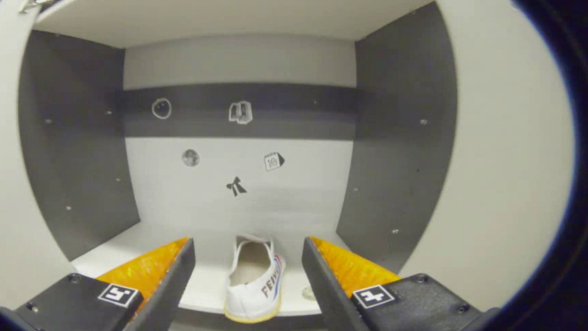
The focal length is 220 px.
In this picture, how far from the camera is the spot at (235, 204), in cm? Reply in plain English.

In camera coordinates, the spot at (235, 204) has a depth of 46.0cm.

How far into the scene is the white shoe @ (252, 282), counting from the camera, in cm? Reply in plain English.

The white shoe @ (252, 282) sits 19.5cm from the camera.

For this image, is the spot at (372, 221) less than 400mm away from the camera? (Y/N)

Y

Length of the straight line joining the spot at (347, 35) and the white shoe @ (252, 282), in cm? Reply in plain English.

The 3D distance between the spot at (347, 35) and the white shoe @ (252, 282) comes to 48.0cm.

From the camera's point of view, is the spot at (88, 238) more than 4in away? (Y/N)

Y

